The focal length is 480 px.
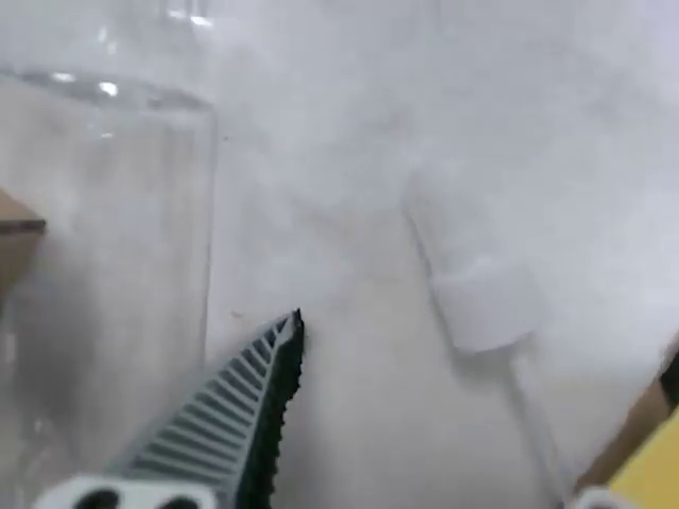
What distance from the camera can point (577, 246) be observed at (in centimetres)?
12.5

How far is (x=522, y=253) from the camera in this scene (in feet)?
0.41

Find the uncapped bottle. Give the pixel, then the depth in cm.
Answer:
(105, 266), 12.8 cm

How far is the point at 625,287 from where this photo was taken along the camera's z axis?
125 mm

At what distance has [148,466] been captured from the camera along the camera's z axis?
81 mm

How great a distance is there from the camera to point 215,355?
0.13 meters

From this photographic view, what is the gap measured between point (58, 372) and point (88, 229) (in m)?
0.04

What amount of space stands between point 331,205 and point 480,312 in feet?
0.16

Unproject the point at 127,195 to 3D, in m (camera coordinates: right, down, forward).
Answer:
(-0.056, -0.016, 0.127)

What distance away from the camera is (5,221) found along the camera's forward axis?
0.387ft

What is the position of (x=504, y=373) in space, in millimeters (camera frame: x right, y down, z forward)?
(43, 31, 126)

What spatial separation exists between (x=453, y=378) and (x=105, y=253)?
9.8cm

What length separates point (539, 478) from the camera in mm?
127

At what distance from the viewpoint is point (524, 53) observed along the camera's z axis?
124 millimetres

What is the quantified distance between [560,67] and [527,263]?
51mm
